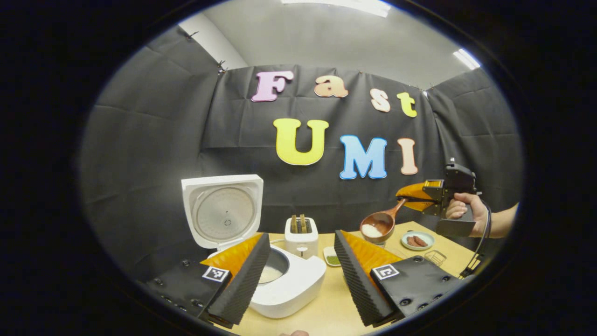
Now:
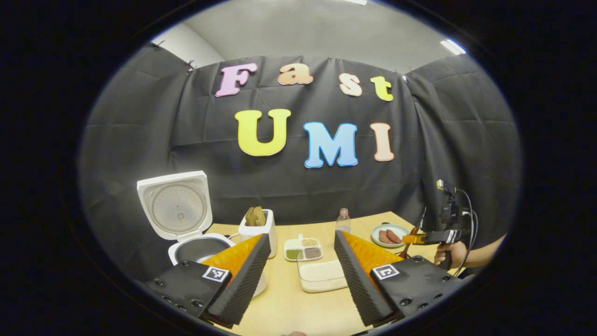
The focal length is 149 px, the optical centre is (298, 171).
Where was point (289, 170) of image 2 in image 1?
[324, 180]
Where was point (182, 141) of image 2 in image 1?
[214, 143]
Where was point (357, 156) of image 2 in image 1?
[386, 169]
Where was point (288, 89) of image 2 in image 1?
[325, 101]
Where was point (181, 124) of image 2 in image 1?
[212, 126]
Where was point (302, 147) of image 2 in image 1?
[338, 159]
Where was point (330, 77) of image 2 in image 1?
[362, 92]
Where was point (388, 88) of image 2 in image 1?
[412, 105]
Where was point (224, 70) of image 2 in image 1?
[259, 75]
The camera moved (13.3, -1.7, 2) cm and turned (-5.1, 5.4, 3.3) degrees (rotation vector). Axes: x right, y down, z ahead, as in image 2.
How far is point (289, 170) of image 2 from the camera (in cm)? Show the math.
Match in image 1: (324, 180)
Lens distortion: small
Without the rotation = (324, 180) rotated by (5.1, -5.4, -3.3) degrees = (310, 166)
Shift in x = 310 - 289 = 21 px
Pixels from centre = 310 - 298 = 12 px
Depth = (focal length * move right - pixels from centre * move ahead) / shift = (149 * 13.3 - 12 * 2) / 21 = (1981.7 - 24) / 21 = 1957.7 / 21 = 93.2 cm
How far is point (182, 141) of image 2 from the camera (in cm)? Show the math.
Match in image 1: (214, 143)
Lens distortion: too large to triangulate
Depth by eye ~ 78.6 cm
